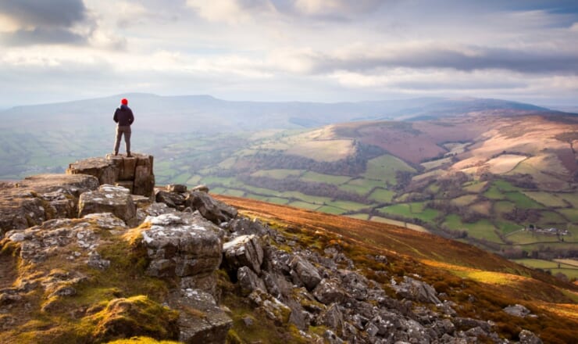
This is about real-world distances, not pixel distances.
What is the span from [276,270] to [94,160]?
20459mm

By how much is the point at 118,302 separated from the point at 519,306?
4508cm

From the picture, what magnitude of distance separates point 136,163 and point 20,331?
2345cm

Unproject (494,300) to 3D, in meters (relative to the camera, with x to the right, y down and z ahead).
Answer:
(25.21, 15.80, 39.72)

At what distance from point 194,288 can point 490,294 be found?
41.0 meters

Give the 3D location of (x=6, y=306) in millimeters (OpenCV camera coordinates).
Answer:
(-10118, 4828, 11578)

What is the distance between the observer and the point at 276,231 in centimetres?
4388

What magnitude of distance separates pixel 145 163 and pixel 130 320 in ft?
77.7

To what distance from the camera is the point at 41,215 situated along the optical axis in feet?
61.3

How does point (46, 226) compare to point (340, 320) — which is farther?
point (340, 320)

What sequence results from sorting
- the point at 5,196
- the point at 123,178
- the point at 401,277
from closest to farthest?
the point at 5,196, the point at 123,178, the point at 401,277

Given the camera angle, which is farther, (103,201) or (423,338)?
(423,338)

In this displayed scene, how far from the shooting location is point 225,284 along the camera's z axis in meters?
18.2

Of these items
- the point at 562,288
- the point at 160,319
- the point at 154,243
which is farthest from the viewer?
the point at 562,288

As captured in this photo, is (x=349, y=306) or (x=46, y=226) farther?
(x=349, y=306)

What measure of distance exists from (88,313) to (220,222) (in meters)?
21.0

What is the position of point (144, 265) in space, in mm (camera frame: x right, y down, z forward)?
(-6833, 4426, 15320)

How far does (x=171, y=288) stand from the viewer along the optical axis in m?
15.3

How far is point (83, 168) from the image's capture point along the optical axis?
91.6 feet

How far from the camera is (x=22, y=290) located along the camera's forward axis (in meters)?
12.5

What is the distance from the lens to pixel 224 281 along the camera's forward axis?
18438 mm

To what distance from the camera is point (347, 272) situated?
34.9 metres

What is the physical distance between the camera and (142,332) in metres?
11.6
